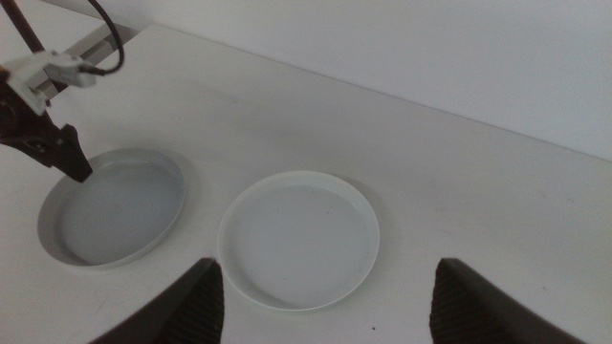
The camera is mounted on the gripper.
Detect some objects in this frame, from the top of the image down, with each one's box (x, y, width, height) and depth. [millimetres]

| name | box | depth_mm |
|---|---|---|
| white plate | [38, 149, 148, 119] | 577 |
| white plate | [218, 171, 162, 141] | 518 |

